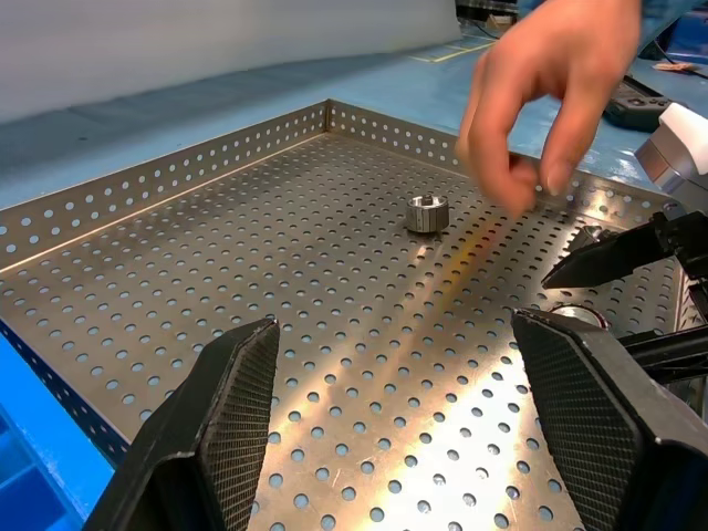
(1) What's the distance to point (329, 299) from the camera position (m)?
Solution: The depth is 0.29 meters.
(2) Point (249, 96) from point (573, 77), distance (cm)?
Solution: Roughly 51 centimeters in a straight line.
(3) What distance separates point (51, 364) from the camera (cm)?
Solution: It's roughly 23 centimeters from the lens.
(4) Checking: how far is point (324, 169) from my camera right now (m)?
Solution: Depth: 0.45 meters.
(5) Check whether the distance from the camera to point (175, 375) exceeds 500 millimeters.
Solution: no
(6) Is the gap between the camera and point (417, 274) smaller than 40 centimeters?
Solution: yes
